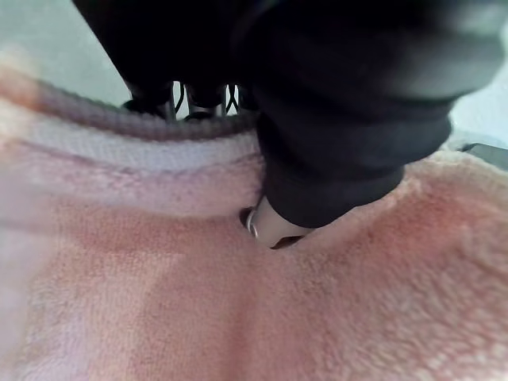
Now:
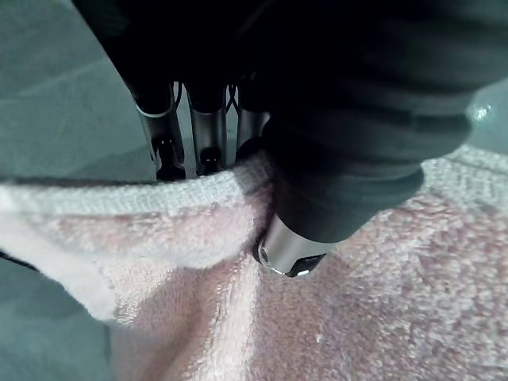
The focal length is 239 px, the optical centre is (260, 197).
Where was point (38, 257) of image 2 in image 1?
out of view
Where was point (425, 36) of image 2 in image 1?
on the gripper
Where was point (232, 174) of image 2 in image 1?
moved
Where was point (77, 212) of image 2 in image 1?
moved
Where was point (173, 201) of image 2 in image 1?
moved
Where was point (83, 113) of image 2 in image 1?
out of view
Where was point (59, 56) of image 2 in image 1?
out of view
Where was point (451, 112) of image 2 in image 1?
on the gripper
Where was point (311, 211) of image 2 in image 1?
on the gripper
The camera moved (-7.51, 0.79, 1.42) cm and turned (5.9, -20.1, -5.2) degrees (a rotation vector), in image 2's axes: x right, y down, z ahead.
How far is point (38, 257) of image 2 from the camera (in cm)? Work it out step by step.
Same point in image 1: out of view, so can't triangulate
Depth: about 7.5 cm
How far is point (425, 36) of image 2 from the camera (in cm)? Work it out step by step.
Same point in image 1: it moves with the camera, so can't triangulate
Depth: about 3.6 cm
